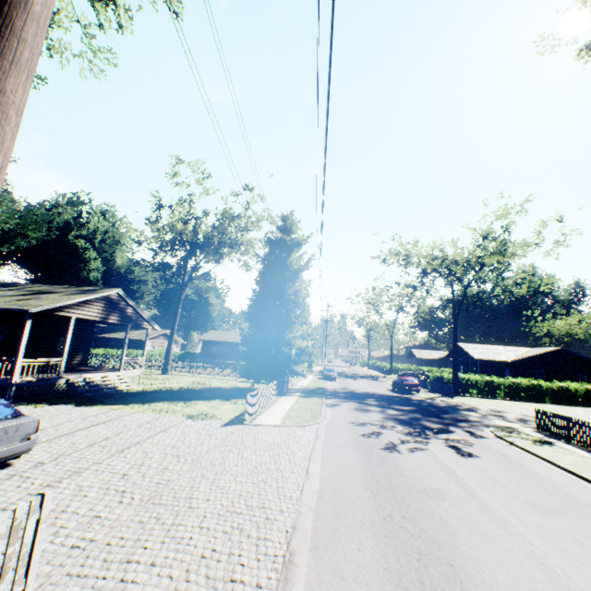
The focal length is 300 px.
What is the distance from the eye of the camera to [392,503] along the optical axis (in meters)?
7.15

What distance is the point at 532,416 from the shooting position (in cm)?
2233

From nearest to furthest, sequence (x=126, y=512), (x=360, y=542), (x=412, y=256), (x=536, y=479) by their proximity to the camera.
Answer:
(x=360, y=542) < (x=126, y=512) < (x=536, y=479) < (x=412, y=256)

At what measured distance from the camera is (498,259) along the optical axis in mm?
28500

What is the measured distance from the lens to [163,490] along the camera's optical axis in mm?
6949

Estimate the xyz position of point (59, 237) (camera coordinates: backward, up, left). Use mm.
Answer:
(-44875, 8765, 35830)

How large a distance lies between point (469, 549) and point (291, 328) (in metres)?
19.9

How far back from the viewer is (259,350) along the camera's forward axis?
24.5 meters

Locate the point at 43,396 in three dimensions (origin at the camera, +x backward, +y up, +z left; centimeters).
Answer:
(-1580, -541, 1345)

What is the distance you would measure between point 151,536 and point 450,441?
12689 mm

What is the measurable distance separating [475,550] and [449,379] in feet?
109

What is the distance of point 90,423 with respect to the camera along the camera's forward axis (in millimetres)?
11883

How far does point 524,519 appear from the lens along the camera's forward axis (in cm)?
691

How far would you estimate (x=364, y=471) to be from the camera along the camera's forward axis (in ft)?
29.6

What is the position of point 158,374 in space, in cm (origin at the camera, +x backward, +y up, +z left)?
(-3141, -839, 1457)

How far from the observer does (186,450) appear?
9719mm

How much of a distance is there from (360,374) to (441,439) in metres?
47.3

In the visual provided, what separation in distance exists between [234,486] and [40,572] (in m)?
3.79

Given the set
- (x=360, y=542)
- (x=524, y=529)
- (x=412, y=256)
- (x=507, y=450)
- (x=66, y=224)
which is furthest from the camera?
(x=66, y=224)

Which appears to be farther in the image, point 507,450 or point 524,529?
point 507,450

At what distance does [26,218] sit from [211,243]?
17.9m

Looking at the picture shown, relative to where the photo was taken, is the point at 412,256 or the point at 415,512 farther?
the point at 412,256

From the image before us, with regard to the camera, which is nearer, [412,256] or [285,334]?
[285,334]
